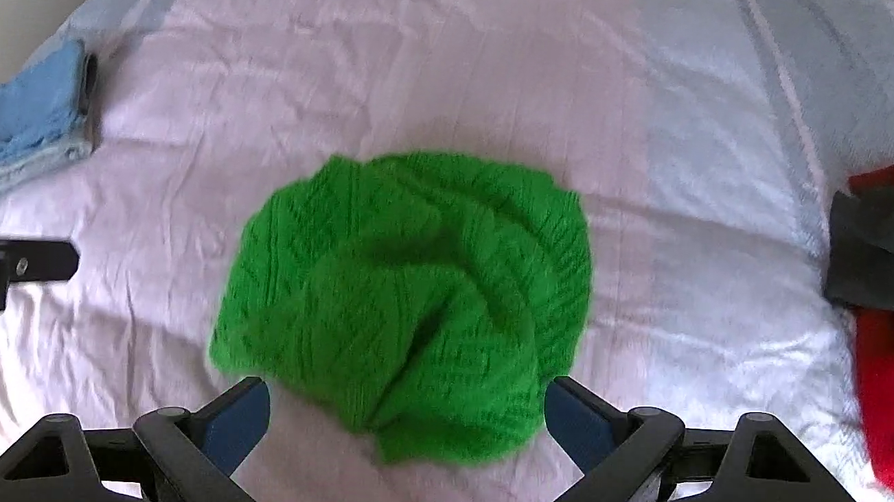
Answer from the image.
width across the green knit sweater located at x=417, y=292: 29.9 centimetres
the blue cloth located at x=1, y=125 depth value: 56.2 centimetres
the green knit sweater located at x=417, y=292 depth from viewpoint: 36.1 centimetres
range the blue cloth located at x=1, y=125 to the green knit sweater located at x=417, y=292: 68.8 centimetres
